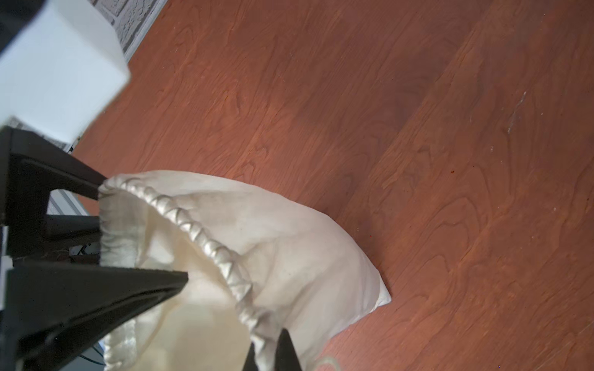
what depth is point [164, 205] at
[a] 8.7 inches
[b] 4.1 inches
[b]
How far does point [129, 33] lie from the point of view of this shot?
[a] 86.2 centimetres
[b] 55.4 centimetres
[b]
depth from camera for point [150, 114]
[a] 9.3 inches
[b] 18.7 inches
[b]
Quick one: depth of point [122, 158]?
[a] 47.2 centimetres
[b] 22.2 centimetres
[a]
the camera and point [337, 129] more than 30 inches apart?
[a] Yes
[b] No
[b]
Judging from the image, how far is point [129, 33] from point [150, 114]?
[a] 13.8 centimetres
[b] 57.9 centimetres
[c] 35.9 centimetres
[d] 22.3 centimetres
[d]
